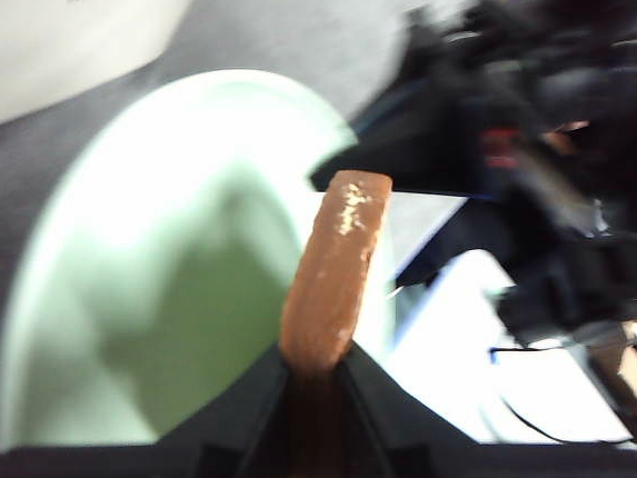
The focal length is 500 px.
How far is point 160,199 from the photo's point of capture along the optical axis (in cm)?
22.5

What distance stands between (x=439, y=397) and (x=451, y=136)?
11.76 inches

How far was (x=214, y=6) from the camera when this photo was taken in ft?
1.566

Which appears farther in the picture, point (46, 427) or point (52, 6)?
point (52, 6)

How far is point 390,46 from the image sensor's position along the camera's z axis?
0.628 meters

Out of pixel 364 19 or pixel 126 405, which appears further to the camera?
pixel 364 19

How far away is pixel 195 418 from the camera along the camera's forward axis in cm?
8.6

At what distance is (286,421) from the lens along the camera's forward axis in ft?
0.359

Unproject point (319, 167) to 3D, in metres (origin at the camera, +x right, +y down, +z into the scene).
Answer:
(0.000, -0.032, 0.224)

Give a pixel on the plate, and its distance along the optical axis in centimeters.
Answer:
[150,255], 22.5 centimeters

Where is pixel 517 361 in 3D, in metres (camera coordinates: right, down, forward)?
(0.206, 0.127, 0.525)

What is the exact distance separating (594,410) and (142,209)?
556 millimetres

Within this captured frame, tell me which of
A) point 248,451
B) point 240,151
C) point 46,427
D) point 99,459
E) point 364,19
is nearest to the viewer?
point 99,459

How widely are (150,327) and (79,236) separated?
0.050 meters

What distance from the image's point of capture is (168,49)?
425 millimetres

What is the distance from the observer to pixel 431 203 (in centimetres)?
55.4

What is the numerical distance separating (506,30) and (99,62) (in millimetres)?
247

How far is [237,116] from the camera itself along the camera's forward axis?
0.243 meters
